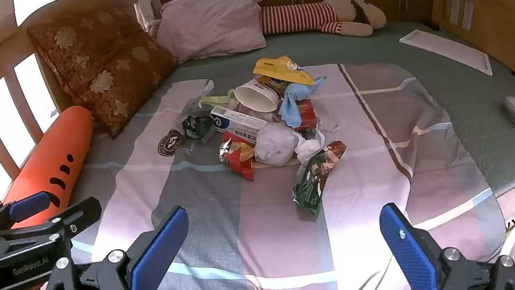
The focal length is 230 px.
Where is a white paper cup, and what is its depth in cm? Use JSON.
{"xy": [254, 95], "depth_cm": 43.4}
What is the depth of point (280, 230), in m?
0.302
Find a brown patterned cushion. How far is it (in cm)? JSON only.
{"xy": [99, 53], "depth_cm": 46.9}
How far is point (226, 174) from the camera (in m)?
0.388
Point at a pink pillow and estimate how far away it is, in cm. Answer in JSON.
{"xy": [214, 24], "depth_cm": 86.0}
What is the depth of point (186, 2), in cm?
90.0
